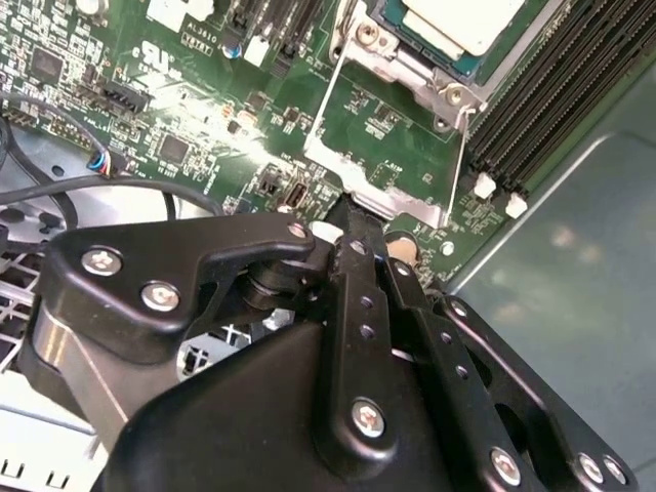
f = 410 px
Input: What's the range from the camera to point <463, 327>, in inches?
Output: That's 4.4 inches.
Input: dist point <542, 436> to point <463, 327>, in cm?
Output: 3.2 centimetres or so.
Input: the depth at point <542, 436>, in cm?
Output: Its depth is about 8.9 centimetres.
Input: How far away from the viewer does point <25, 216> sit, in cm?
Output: That's 21.9 centimetres.
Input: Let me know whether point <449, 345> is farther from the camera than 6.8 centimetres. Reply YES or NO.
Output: YES
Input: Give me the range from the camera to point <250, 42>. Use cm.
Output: Approximately 15.1 centimetres.
